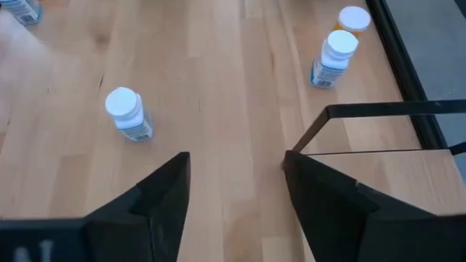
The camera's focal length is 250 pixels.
horizontal and vertical fingertip correction for the white cap near x=354, y=17 ... 7.5 inches to the right / 2.7 inches up
fingers to the white cap near x=354, y=17 forward along the approach axis ... 12.0 inches
